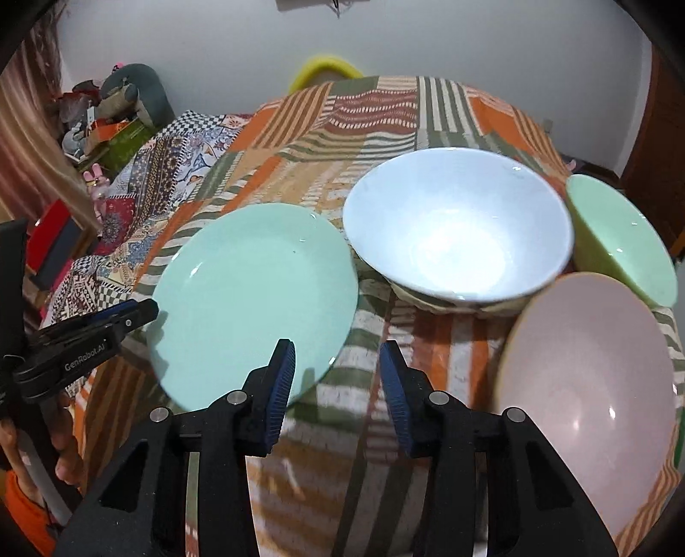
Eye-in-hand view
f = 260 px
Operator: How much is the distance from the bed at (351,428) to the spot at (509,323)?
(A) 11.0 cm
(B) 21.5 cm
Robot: A
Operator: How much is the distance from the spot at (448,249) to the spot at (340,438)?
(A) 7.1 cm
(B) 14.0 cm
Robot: B
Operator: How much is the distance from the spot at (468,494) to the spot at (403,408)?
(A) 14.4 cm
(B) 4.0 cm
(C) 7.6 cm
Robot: B
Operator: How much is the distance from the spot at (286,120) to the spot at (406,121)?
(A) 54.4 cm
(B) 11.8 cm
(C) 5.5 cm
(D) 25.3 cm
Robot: D
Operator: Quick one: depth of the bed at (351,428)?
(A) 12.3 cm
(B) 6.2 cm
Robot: A
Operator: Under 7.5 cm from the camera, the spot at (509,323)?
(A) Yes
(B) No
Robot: B
